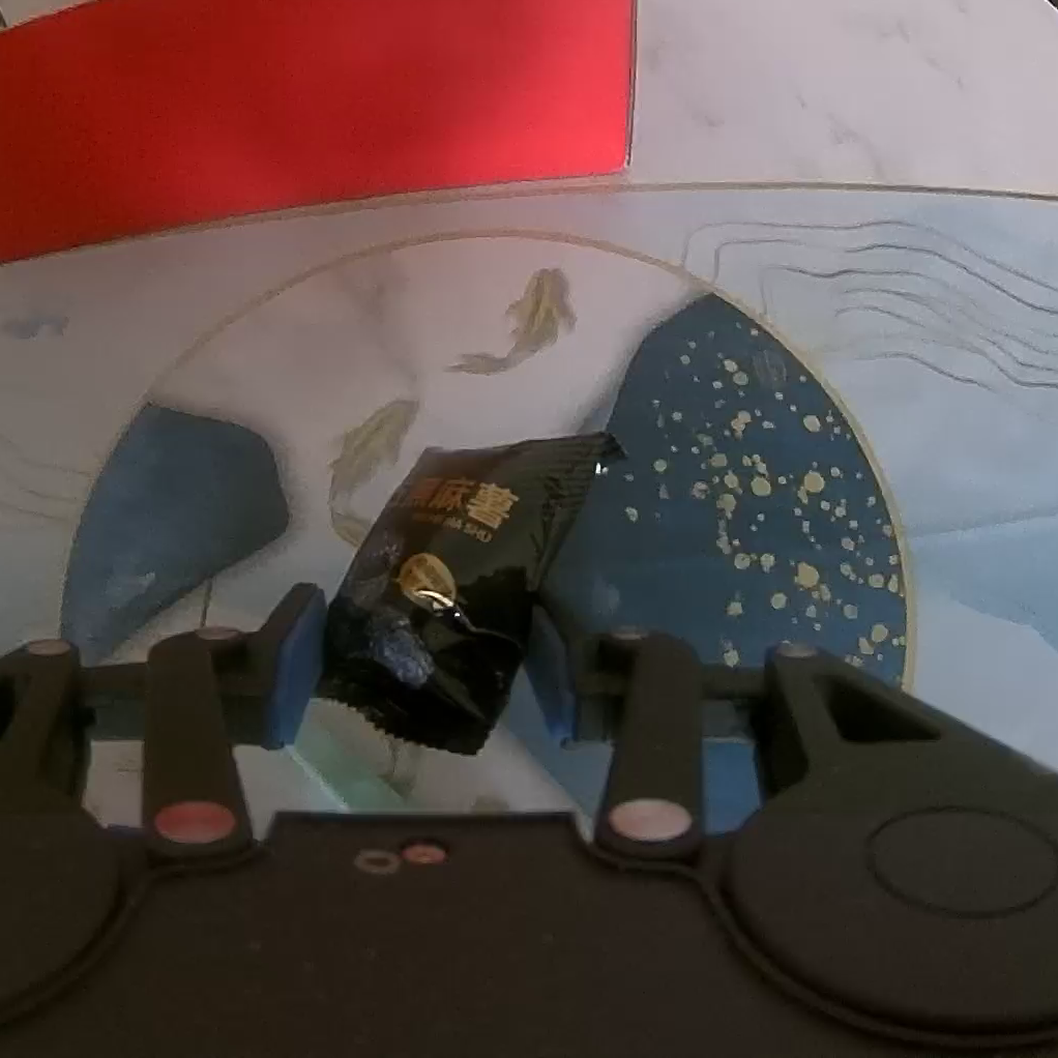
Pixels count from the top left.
Operator: Need the black snack packet's length. No need to be exact. Answer in a sentence.
Robot: Along its longest axis, the black snack packet measures 60 millimeters.
